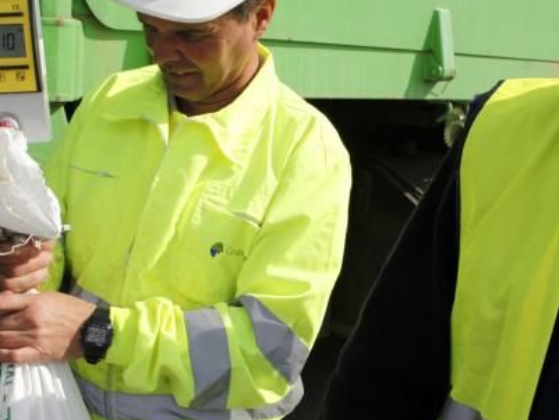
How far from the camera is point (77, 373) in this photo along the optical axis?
1.53 m

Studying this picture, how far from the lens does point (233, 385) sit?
55.5 inches

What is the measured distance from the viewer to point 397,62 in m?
2.46

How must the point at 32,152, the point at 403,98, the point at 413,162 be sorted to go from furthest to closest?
1. the point at 413,162
2. the point at 403,98
3. the point at 32,152

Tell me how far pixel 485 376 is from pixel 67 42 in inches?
42.1

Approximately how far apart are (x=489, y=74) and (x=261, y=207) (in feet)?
5.20

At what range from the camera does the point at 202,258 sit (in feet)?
4.78

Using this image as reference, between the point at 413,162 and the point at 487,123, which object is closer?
the point at 487,123

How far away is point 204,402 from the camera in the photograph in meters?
1.43

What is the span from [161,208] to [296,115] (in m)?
0.30

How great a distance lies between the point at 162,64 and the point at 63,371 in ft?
1.82

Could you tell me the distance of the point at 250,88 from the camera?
5.06ft

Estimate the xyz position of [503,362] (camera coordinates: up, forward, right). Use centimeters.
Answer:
(-19, 105, 28)

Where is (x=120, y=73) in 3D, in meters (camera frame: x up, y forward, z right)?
(0.27, 1.70, -0.31)

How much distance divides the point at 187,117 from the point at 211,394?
1.57ft

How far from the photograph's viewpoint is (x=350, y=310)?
3.30 m

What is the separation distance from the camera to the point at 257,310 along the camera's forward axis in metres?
1.40

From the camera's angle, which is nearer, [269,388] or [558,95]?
[558,95]

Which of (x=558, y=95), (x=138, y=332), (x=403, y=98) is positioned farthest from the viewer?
(x=403, y=98)

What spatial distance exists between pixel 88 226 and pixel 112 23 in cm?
48

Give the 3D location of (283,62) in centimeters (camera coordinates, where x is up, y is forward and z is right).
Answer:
(36, 212, 1)

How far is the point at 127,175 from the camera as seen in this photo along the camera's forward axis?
150 cm

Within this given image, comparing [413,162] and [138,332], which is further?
[413,162]
